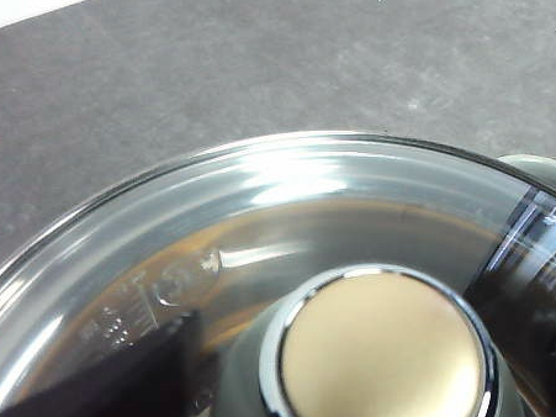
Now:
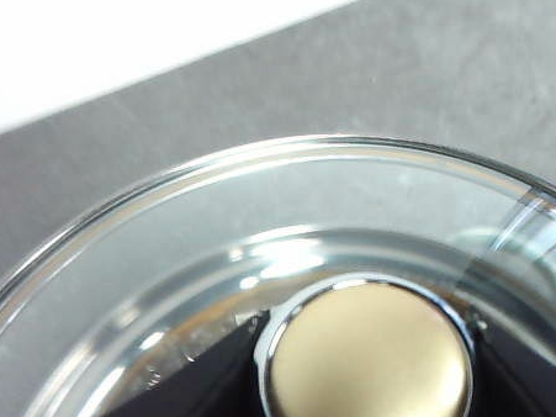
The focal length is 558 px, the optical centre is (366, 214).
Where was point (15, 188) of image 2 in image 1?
out of view
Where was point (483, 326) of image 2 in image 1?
moved
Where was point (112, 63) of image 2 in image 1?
out of view
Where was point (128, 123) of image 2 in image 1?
[99, 38]
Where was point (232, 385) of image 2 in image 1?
on the gripper
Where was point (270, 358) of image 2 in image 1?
moved
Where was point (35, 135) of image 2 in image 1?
out of view
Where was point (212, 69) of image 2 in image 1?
out of view
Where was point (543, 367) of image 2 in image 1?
on the gripper
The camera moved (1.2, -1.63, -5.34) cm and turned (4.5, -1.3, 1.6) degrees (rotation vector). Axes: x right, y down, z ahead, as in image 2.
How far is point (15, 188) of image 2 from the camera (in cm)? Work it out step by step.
Same point in image 1: out of view, so can't triangulate
Depth: about 48.1 cm
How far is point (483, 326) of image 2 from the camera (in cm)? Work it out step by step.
Same point in image 1: it moved, so can't triangulate
Depth: about 11.9 cm
